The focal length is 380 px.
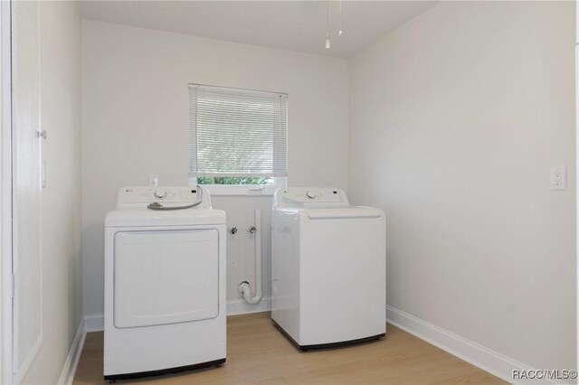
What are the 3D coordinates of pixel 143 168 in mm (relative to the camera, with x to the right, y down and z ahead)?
(-1116, -183, 2922)

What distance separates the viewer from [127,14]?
2705 millimetres

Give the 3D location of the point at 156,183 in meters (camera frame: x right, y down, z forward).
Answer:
(-1.02, -0.07, 2.94)

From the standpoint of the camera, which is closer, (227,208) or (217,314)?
(217,314)

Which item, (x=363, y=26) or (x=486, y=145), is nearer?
(x=486, y=145)

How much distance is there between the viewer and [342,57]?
3547 millimetres

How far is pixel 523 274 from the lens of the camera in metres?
2.00

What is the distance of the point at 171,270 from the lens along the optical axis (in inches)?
81.2

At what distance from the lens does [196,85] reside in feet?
10.1

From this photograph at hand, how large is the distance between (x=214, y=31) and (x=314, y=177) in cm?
146

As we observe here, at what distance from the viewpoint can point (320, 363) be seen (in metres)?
2.26

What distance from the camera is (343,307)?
247 cm

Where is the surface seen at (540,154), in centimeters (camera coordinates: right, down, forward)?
(126, -19, 191)

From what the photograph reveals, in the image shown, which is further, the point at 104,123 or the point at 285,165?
the point at 285,165

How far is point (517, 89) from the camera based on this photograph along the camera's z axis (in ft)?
6.66

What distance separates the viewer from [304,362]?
2.27m

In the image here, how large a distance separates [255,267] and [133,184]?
3.86ft

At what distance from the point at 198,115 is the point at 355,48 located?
58.0 inches

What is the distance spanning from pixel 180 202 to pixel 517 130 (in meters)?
2.05

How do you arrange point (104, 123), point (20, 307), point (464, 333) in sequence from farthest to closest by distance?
point (104, 123) → point (464, 333) → point (20, 307)

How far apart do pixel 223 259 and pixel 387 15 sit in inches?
79.8

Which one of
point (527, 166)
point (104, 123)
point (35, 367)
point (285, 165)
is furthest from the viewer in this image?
point (285, 165)

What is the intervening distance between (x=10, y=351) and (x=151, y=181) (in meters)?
2.00
